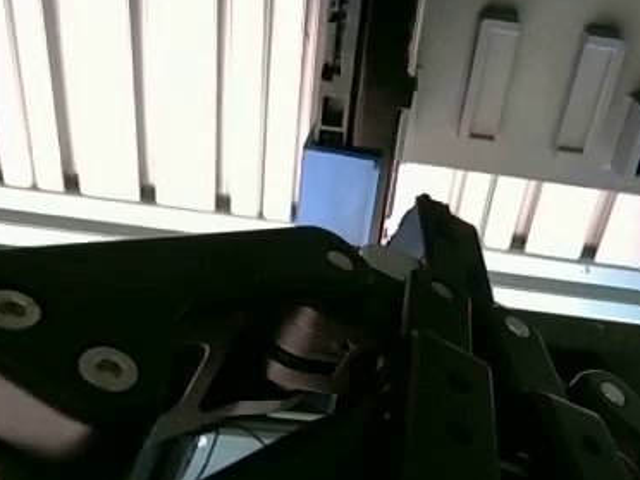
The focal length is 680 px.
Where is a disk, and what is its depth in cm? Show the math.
Pixel: (343, 193)
Edges: (302, 189), (380, 200)
Span in the image = √((380 - 302)² + (200 - 189)²) = 79 px
Actual span ≈ 2.1 cm
Depth = focal length × actual span / span in the image = 680 × 2.1 / 79 = 18.1 cm
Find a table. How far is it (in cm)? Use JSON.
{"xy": [100, 40], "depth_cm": 31.6}
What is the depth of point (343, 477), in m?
0.080
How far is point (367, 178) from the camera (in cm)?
18.1
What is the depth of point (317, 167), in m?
0.180
